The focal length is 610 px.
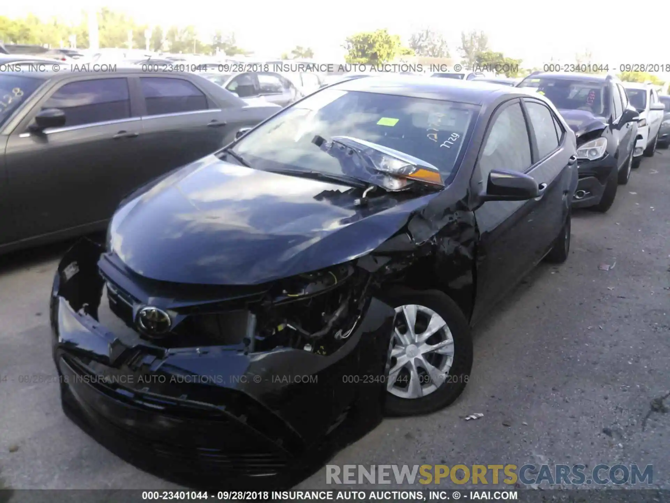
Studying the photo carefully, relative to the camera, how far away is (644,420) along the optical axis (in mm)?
3305

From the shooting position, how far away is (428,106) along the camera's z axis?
3.84 meters

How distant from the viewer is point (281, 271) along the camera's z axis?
2432 millimetres

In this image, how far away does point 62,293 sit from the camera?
280 centimetres

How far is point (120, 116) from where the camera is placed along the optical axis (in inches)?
211

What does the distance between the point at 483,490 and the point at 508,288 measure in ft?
5.29

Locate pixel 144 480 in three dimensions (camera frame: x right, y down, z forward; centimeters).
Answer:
(-82, 99, 264)

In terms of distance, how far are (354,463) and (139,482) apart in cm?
95

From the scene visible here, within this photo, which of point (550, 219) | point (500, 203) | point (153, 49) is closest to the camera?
point (500, 203)

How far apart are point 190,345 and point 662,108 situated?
12767mm

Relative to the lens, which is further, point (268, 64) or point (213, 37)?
point (213, 37)

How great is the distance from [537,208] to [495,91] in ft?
2.80

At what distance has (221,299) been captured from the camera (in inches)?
92.9

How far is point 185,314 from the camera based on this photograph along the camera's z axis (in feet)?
7.71

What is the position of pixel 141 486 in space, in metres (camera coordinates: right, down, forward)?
(-0.83, 1.00, 2.61)

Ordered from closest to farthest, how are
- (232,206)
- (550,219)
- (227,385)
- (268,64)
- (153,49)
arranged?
1. (227,385)
2. (232,206)
3. (550,219)
4. (268,64)
5. (153,49)

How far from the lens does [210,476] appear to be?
230 centimetres

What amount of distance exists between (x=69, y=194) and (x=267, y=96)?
892 cm

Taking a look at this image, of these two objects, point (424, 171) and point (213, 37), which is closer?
point (424, 171)

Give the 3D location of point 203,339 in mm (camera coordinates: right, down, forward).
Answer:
(-501, 335, 2338)

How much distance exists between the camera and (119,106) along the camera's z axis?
5383 millimetres

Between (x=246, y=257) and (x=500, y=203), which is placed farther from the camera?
(x=500, y=203)

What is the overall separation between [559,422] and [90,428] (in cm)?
231
